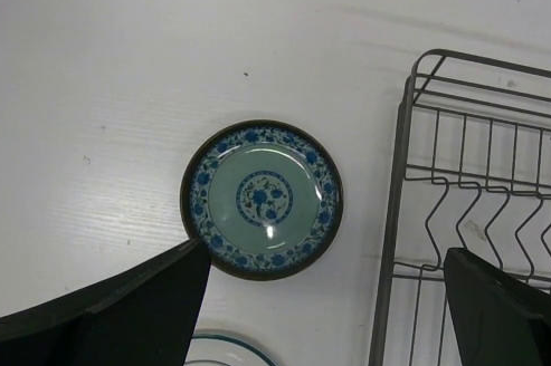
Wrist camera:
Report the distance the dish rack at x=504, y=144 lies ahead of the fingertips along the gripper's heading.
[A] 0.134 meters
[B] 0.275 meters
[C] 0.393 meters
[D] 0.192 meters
B

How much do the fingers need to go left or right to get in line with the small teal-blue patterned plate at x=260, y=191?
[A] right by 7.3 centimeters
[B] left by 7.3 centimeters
B

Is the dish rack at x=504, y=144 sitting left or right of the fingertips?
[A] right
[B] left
A

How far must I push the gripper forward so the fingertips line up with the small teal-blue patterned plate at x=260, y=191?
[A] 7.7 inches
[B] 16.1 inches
A

